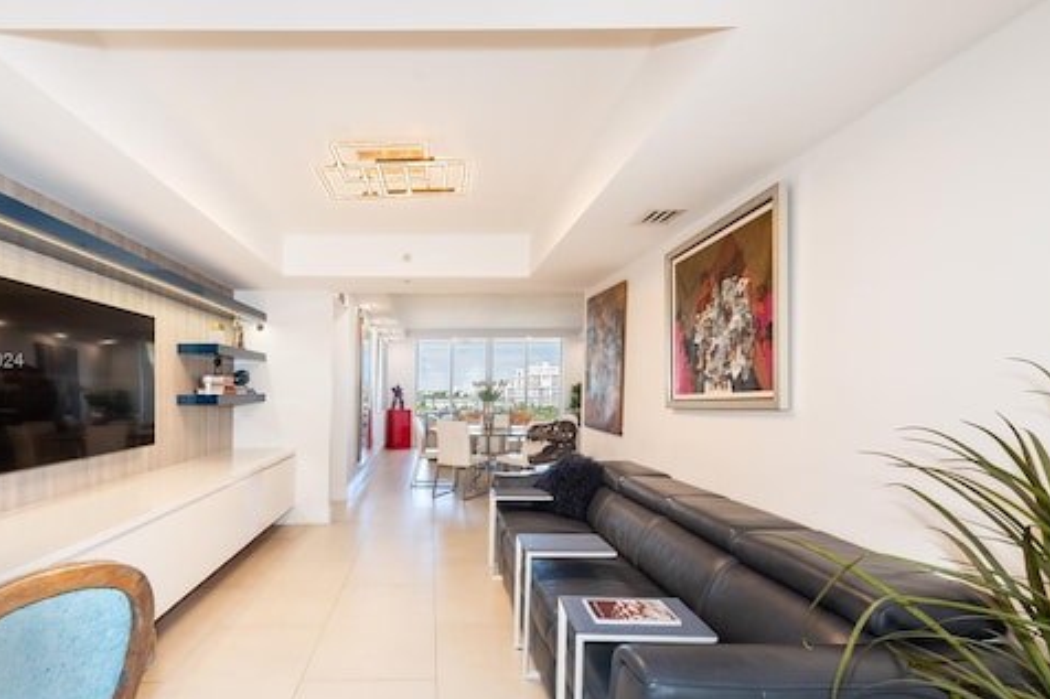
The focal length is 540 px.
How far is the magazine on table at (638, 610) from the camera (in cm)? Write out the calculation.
Edges: (588, 612), (676, 614)
Actual span ≈ 31.9 cm
Apparent span = sqrt((676 - 588)^2 + (614 - 612)^2) = 88 px
Depth = focal length * actual span / apparent span = 540 * 31.9 / 88 = 195.8 cm
